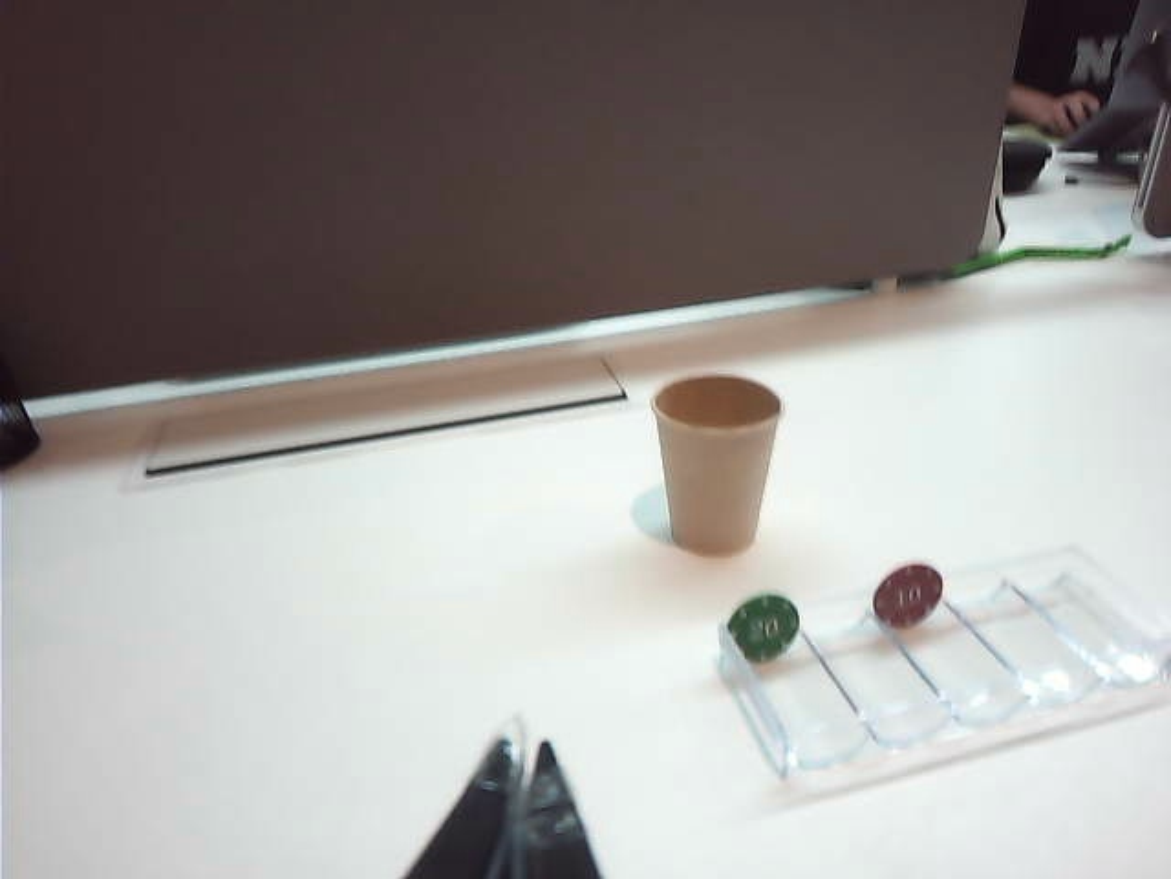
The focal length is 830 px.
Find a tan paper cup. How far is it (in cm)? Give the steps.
Location: (721, 493)
Opposite edges: (712, 376), (739, 550)
Apparent size = √((739 - 712)² + (550 - 376)²) = 176 px
Physical size ≈ 10.6 cm
Depth = focal length · physical size / apparent size = 830 · 10.6 / 176 = 50.0 cm
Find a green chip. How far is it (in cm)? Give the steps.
Location: (765, 623)
Opposite edges: (738, 642), (795, 609)
Apparent size = √((795 - 738)² + (642 - 609)²) = 66 px
Physical size ≈ 3.3 cm
Depth = focal length · physical size / apparent size = 830 · 3.3 / 66 = 41.5 cm
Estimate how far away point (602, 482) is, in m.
0.574
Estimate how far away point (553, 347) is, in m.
0.786
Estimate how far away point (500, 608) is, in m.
0.465
